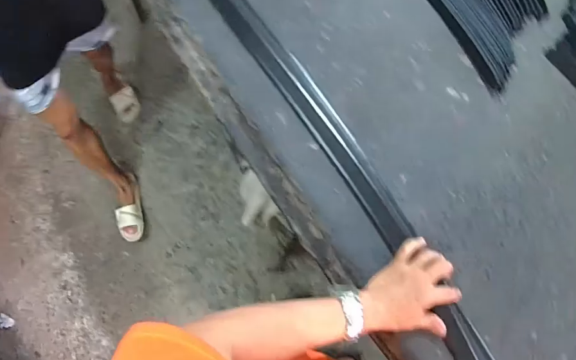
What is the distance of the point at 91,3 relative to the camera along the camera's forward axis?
0.797 metres

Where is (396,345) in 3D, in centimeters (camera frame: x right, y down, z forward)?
(16.4, 25.1, 54.9)

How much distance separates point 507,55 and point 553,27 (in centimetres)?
21.3

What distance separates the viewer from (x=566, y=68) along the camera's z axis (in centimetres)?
68.0

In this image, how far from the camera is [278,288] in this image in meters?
1.329

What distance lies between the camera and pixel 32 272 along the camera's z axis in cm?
126.0

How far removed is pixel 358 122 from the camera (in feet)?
2.003

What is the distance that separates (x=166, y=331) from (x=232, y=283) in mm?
1061

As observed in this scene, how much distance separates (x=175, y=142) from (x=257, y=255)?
0.516 m

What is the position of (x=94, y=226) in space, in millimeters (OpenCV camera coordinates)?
(-698, 170, 1304)

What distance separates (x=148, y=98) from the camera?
1461 millimetres

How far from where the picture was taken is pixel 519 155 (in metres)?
0.624

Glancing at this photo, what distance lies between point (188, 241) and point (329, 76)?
89.9 centimetres

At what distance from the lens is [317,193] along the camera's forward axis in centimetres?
57.6

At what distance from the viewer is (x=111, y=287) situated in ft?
4.153

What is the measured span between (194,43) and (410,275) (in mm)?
514

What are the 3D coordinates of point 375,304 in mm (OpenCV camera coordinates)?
(113, 161, 487)

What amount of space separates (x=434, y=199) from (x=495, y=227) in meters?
0.122
